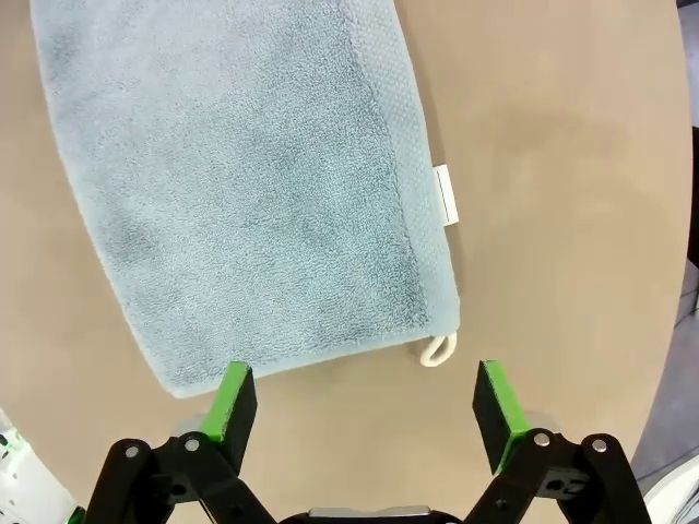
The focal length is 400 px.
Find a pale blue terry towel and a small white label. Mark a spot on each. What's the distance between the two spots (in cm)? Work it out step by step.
Pale blue terry towel: at (241, 139), depth: about 18.0 cm
Small white label: at (450, 217), depth: about 19.8 cm
Offset in the image plane: about 10.9 cm
Depth offset = 19.8 - 18.0 = 1.8 cm
Total distance = sqrt(offset in the image plane^2 + depth offset^2) = sqrt(10.9^2 + 1.8^2) = 11.0 cm
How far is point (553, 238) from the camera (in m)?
0.20
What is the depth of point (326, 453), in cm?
26.5
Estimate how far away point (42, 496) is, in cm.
38.0
